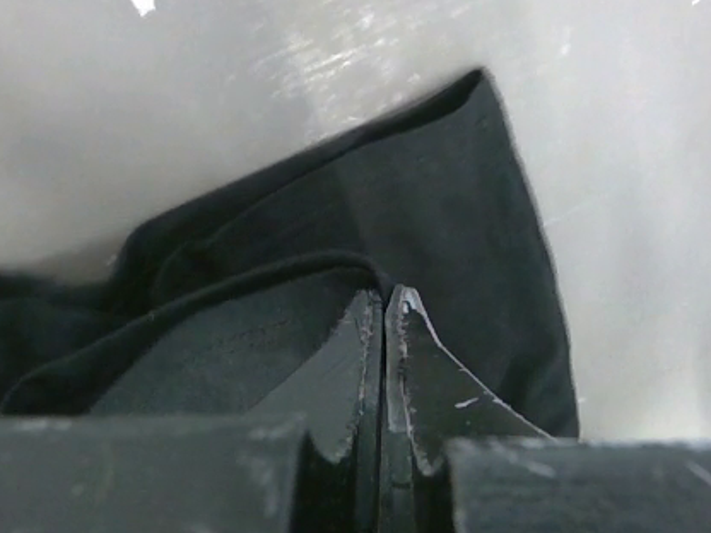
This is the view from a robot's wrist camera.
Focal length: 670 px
Q1. What is the depth value of the surface at (7, 405)? Don't use digits.
A1. One hundred seventy-eight millimetres.

Q2. How far into the scene is the surface at (580, 197), counting from the camera? Don't use digits.
A2. Two hundred thirty-nine millimetres.

Q3. depth of the surface at (226, 135)
Don't use digits.
A3. One hundred eighty-two millimetres.

